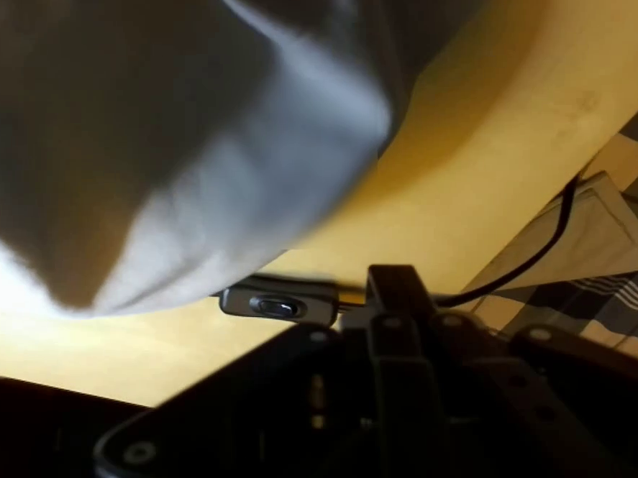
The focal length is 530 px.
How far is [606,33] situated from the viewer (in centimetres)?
19.7

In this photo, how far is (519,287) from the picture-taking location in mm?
932

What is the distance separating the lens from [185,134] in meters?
0.14

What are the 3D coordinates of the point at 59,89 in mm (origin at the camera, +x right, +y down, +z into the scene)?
(-53, -31, 106)

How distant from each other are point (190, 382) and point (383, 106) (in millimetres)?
241

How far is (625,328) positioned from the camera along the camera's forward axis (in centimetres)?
101.6

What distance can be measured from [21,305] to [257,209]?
0.07m

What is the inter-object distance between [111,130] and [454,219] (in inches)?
6.77

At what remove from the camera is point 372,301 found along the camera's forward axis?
148mm

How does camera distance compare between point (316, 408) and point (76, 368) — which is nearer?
point (316, 408)

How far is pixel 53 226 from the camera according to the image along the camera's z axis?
0.12 m

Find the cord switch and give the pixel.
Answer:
[279,303]

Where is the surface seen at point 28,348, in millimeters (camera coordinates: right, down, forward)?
(-170, 64, 300)

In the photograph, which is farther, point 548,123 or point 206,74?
point 548,123

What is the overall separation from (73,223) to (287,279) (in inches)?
6.06

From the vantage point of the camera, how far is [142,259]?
0.488ft

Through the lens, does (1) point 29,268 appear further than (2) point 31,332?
No

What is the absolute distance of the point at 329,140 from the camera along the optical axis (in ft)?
0.52
